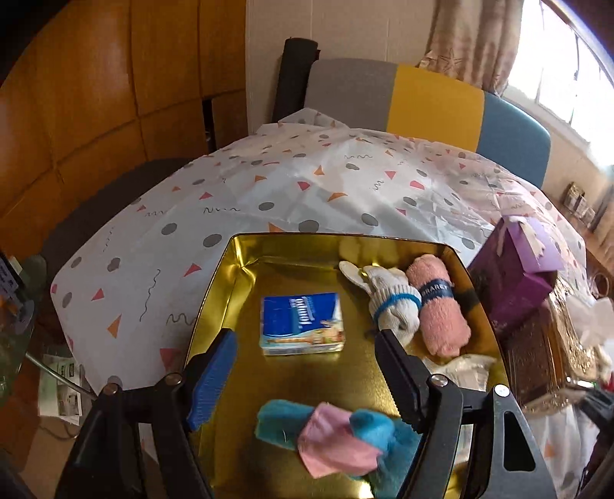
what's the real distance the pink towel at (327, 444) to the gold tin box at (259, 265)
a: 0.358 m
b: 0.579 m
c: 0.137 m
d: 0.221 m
d
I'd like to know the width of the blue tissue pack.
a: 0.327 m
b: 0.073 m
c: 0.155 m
b
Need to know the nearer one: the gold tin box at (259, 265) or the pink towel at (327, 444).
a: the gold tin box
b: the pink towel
b
